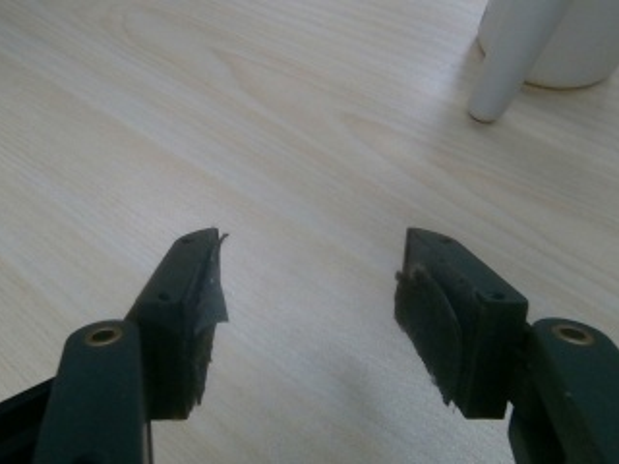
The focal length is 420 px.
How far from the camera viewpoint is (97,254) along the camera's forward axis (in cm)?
16.5

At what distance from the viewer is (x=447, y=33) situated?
244 millimetres

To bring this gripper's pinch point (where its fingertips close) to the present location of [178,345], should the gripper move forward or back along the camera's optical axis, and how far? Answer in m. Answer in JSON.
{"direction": "back", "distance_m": 0.045}

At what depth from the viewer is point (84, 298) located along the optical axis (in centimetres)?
15.5

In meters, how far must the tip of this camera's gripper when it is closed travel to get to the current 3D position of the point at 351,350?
0.053

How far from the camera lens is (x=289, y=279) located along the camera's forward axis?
0.534 ft

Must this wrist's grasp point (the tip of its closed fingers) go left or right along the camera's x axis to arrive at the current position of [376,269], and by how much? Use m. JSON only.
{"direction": "right", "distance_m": 0.026}

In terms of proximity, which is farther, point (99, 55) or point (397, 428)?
point (99, 55)

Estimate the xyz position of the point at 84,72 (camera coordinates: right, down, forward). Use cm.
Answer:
(-12.4, -8.8, 22.0)

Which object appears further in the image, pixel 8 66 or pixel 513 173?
pixel 8 66

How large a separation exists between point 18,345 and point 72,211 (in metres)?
0.059

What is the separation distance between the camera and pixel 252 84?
8.60 inches

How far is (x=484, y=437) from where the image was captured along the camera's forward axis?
13.7 centimetres

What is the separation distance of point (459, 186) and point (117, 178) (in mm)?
152

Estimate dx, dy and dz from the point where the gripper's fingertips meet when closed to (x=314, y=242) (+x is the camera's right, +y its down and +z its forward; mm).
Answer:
(2, -2, 59)

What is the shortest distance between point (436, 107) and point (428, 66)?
3.1 centimetres

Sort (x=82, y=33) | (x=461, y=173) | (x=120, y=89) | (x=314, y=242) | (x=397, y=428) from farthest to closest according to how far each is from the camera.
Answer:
(x=82, y=33)
(x=120, y=89)
(x=461, y=173)
(x=314, y=242)
(x=397, y=428)

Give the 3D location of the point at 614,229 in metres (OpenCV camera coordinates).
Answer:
(0.122, -0.001, 0.180)

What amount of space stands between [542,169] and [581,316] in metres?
0.068

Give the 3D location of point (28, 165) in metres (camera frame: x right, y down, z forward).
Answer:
(-0.133, -0.031, 0.187)

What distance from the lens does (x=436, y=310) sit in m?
0.088

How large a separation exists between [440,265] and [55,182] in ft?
0.568

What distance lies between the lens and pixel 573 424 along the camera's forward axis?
0.181 feet

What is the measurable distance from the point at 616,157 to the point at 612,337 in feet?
0.289

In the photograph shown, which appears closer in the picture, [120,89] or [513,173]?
[513,173]

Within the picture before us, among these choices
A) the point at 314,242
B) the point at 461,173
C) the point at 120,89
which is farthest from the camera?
the point at 120,89

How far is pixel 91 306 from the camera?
154mm
